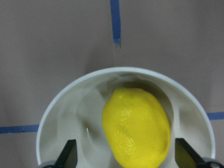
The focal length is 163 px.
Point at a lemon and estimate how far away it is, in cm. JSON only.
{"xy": [136, 127], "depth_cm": 15.1}
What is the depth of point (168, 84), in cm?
14.4
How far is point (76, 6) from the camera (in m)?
0.184
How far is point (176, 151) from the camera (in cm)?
14.4
